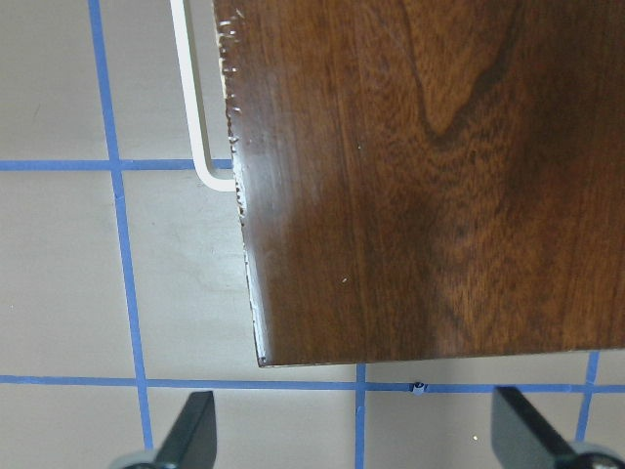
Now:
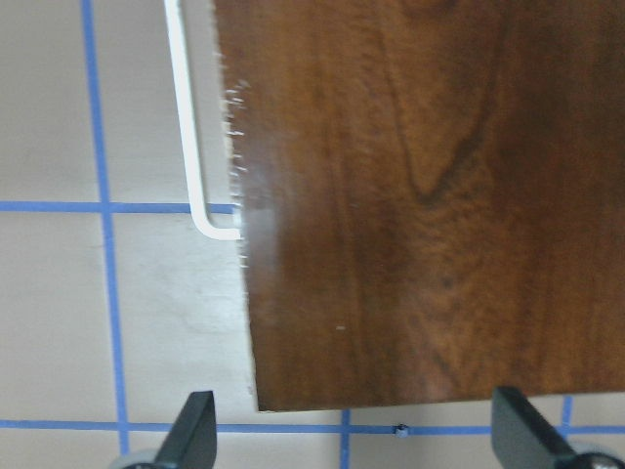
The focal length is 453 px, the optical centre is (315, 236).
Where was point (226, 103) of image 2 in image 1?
[219, 36]
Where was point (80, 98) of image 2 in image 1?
[84, 50]
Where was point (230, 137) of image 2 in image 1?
[226, 74]
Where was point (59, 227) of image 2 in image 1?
[70, 185]
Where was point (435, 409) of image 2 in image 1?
[453, 369]
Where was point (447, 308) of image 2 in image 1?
[462, 258]
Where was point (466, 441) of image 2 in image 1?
[485, 401]
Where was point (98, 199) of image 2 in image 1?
[107, 157]
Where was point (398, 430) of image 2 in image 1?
[415, 387]
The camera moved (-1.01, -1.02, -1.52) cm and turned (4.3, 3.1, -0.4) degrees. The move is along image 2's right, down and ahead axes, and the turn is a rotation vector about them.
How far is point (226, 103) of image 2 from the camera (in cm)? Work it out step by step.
In image 1: (219, 36)
Lens distortion: small
Without the rotation = (219, 36) rotated by (-4.3, -3.1, 0.4) degrees = (198, 72)
Disparity in y = 72 − 103 = -31 px
Pixels from centre = 72 − 236 = -164 px
Depth = (focal length × move down − pixels from centre × move ahead) ÷ disparity = (453 × (-1.02) − (-164) × (-1.52)) ÷ (-31) = (-462.06 − 249.28) ÷ (-31) = -711.34 ÷ (-31) = 22.9 cm
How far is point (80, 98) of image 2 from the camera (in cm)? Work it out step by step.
In image 1: (84, 50)
Lens distortion: small
Without the rotation = (84, 50) rotated by (-4.3, -3.1, 0.4) degrees = (60, 82)
Disparity in x = 60 − 80 = -20 px
Pixels from centre = 60 − 315 = -255 px
Depth = (focal length × move right − pixels from centre × move ahead) ÷ disparity = (453 × (-1.01) − (-255) × (-1.52)) ÷ (-20) = (-457.53 − 387.6) ÷ (-20) = -845.13 ÷ (-20) = 42.3 cm
